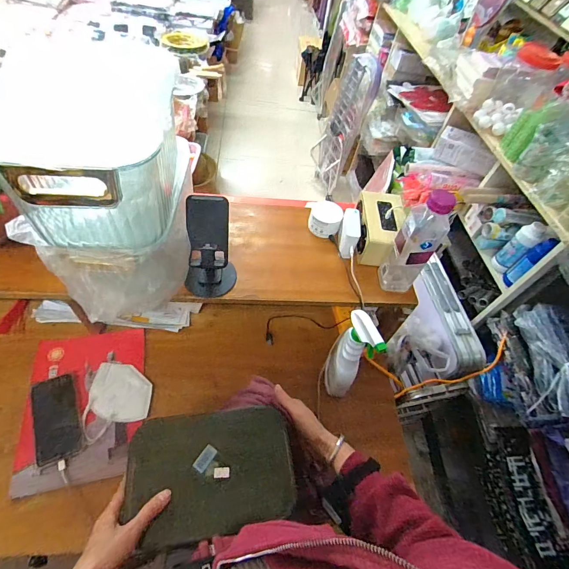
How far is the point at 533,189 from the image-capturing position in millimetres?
1005

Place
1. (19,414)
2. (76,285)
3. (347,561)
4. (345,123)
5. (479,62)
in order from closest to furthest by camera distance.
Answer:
(347,561), (76,285), (19,414), (479,62), (345,123)

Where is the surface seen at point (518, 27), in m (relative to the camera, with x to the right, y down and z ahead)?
(1.134, -1.246, 1.631)

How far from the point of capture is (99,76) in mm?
1667

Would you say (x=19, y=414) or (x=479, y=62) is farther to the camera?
(x=479, y=62)

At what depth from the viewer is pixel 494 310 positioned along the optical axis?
3.630 feet

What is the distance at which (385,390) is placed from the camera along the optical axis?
0.78m

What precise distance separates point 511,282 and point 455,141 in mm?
640

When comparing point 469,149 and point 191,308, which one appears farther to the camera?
point 469,149

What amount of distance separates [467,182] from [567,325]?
71.0 centimetres

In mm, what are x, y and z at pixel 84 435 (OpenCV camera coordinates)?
(-366, 276, 638)

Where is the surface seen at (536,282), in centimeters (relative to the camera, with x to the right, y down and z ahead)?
(73.4, -0.6, 99.1)

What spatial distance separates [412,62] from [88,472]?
7.530 ft

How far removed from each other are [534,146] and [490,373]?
734 mm

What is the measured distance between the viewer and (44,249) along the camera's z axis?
0.46 metres

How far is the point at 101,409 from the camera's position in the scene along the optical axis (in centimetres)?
66.3

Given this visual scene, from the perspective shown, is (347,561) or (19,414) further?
(19,414)

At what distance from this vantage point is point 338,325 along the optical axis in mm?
827

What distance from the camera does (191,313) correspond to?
2.684 ft

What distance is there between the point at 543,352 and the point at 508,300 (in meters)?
0.21

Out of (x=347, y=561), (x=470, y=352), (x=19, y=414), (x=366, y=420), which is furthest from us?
(x=470, y=352)

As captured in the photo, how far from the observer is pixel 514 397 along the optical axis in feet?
3.57

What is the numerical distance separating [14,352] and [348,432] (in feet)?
2.49
